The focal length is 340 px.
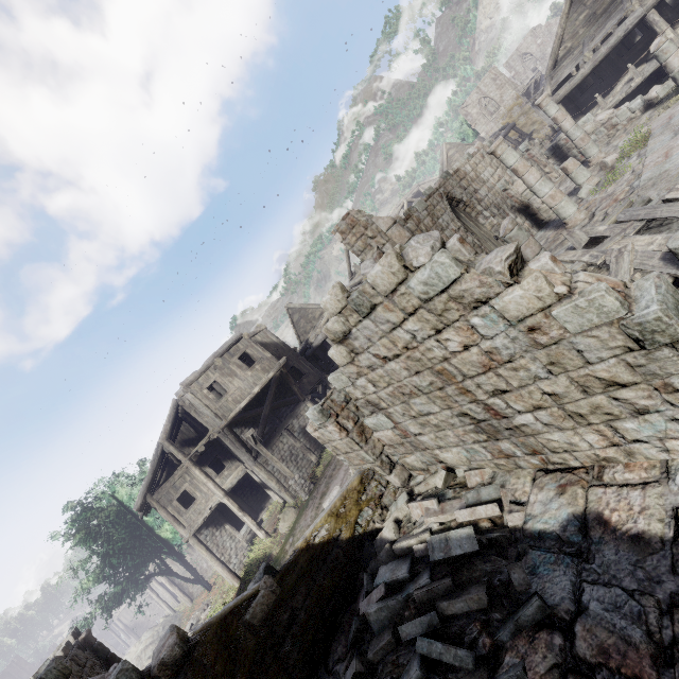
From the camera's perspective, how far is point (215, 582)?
28.2 m

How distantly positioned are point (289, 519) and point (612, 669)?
1676 cm

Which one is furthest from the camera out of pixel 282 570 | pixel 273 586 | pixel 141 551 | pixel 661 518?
pixel 141 551

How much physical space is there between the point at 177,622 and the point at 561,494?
41.1 meters

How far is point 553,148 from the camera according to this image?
18344 millimetres

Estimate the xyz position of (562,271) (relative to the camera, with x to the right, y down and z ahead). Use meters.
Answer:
(2.46, -0.75, 3.74)

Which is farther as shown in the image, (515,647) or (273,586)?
(273,586)

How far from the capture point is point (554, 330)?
12.1 ft

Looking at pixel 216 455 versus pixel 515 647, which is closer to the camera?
pixel 515 647

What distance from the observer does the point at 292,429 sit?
21203 mm

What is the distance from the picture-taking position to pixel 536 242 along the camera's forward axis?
9.64m

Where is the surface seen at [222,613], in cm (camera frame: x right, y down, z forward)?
(-197, 461, 571)

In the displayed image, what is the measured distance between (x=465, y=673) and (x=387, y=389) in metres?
3.78

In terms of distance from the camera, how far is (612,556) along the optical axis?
12.1ft

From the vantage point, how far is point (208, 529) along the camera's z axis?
21688mm

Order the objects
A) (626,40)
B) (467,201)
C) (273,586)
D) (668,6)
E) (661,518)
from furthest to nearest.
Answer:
(626,40)
(668,6)
(467,201)
(273,586)
(661,518)

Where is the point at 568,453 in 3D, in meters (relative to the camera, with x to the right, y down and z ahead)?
(3.20, 1.60, 4.75)

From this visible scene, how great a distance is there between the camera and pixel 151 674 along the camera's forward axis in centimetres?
500

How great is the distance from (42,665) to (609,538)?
18588mm

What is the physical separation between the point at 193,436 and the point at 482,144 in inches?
1026

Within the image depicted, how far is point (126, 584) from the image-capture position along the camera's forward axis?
24.5 metres

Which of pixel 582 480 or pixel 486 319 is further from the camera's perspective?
pixel 582 480

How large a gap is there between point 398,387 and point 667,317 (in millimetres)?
3670
